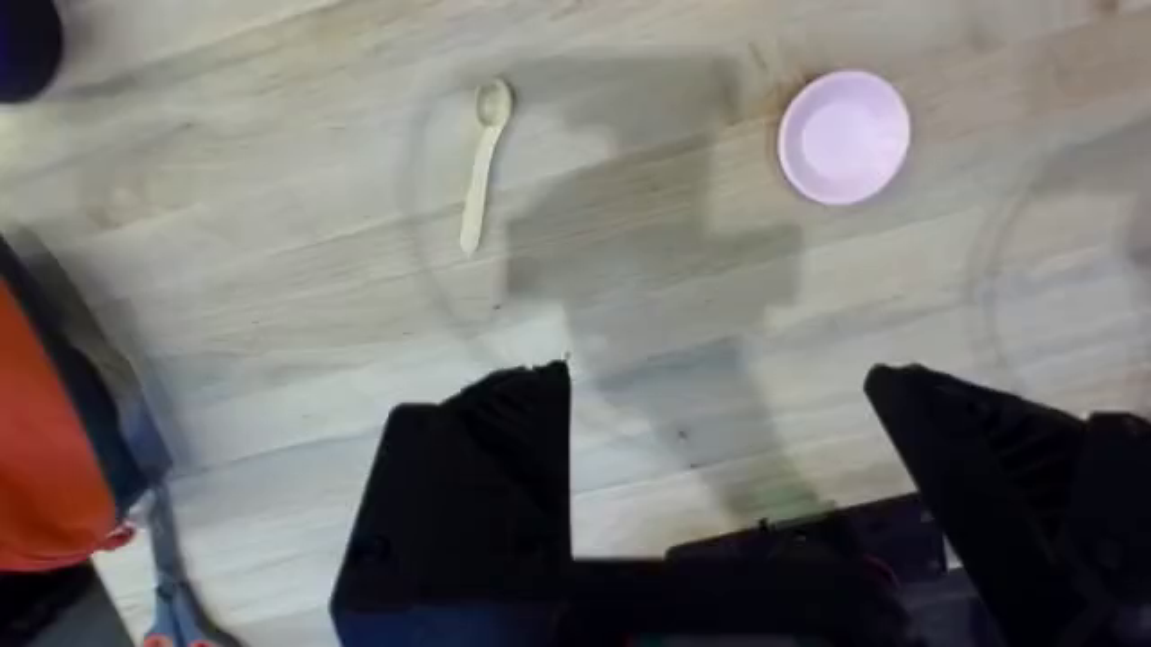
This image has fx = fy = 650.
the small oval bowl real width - 8.0 cm
